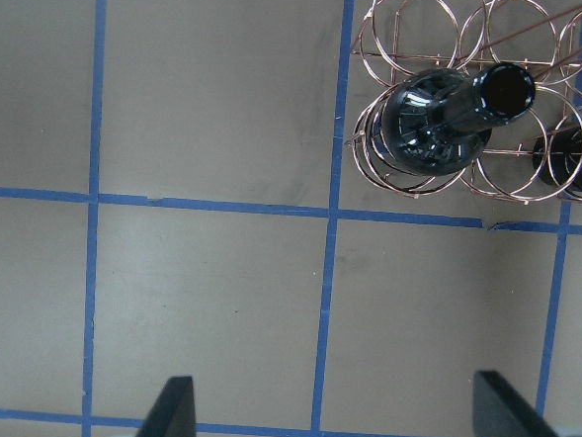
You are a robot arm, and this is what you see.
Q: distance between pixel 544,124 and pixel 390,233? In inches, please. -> ~7.4 inches
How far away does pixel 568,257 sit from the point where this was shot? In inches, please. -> ~18.4 inches
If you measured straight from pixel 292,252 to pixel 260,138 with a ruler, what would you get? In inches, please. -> ~4.8 inches
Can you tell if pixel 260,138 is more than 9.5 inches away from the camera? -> yes
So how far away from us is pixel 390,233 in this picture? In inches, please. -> ~18.5 inches
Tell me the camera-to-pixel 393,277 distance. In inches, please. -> ~18.7 inches
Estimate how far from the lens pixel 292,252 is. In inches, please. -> ~18.6 inches
